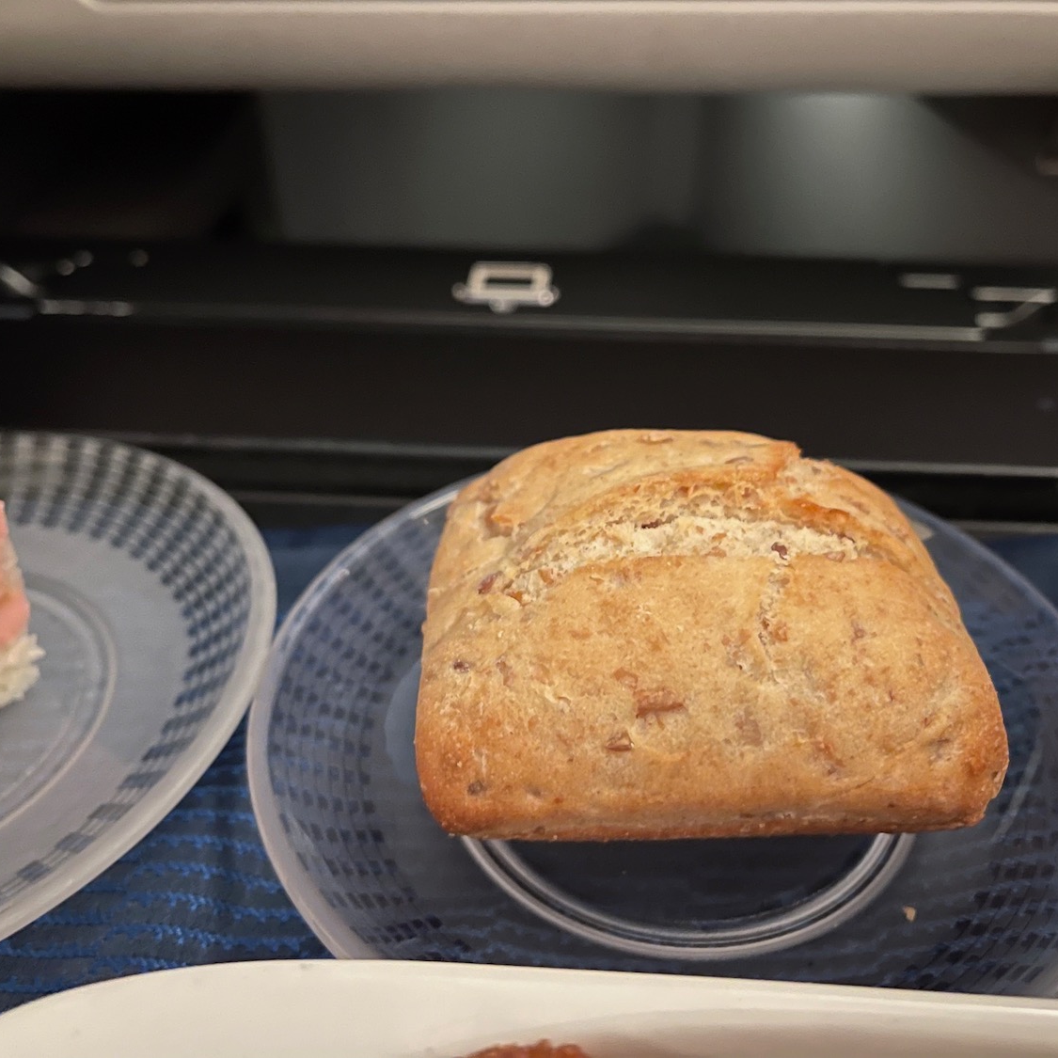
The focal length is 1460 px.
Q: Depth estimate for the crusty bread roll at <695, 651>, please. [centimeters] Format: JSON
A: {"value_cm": 21.0}
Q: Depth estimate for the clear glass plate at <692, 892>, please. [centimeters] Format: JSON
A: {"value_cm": 21.8}
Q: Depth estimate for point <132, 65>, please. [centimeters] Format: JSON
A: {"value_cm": 28.7}
